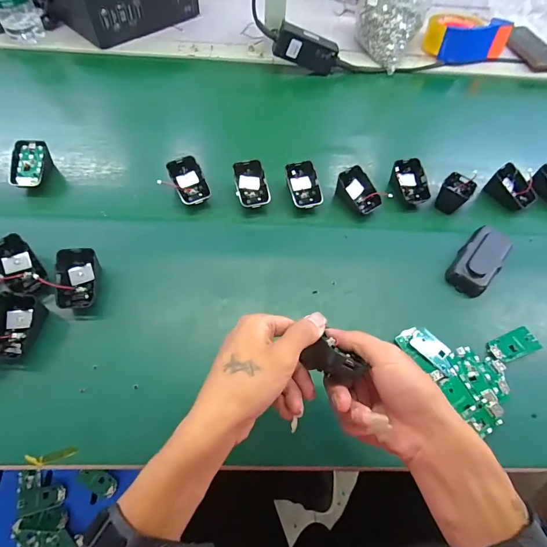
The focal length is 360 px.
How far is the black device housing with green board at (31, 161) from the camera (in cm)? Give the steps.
Endpoints: (30, 140), (30, 188)
Physical span ≈ 6.9 cm
Span in the image = 188 - 140 = 48 px
Distance = focal length · physical span / span in the image = 360 · 6.9 / 48 = 51.8 cm
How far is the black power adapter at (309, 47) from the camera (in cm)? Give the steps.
Endpoints: (277, 37), (336, 63)
Physical span ≈ 11.8 cm
Span in the image = √((336 - 277)² + (63 - 37)²) = 64 px
Distance = focal length · physical span / span in the image = 360 · 11.8 / 64 = 66.4 cm
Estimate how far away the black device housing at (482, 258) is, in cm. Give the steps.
Endpoints: (500, 232), (457, 291)
Physical span ≈ 9.7 cm
Span in the image = √((500 - 457)² + (291 - 232)²) = 73 px
Distance = focal length · physical span / span in the image = 360 · 9.7 / 73 = 47.8 cm
